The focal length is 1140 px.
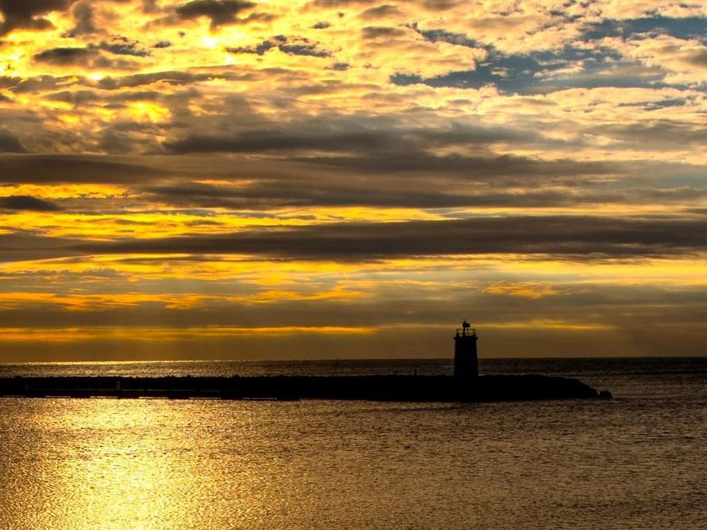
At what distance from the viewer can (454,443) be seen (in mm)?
49666

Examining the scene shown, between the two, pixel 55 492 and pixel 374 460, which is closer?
pixel 55 492

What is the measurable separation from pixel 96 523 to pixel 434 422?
40077mm

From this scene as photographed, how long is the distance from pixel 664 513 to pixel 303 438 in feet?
91.2

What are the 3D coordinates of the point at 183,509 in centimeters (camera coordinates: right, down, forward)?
(-433, 622, 2878)

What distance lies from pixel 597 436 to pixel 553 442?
184 inches

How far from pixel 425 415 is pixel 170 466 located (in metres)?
33.1

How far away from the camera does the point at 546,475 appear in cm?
3643

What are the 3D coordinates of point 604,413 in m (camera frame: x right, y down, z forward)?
(16.19, 9.60, 73.58)

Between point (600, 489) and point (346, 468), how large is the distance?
9.64 metres

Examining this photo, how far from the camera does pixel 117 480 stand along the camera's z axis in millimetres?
35955

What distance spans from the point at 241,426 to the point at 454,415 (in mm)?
14159

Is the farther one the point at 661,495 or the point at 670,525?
the point at 661,495

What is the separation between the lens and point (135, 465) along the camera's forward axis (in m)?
41.3

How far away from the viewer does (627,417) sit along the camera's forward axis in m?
70.3

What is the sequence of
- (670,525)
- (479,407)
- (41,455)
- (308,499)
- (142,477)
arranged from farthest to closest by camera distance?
(479,407) → (41,455) → (142,477) → (308,499) → (670,525)

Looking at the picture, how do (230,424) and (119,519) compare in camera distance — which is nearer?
(119,519)

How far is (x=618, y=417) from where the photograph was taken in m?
70.0

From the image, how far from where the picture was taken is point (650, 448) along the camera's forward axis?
48113 mm

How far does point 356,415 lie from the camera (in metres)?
73.1

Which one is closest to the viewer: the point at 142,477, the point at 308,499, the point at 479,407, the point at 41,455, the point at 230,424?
the point at 308,499

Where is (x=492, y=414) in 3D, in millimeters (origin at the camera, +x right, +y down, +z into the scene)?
(8733, 9406, 71647)

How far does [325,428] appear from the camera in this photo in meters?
60.6
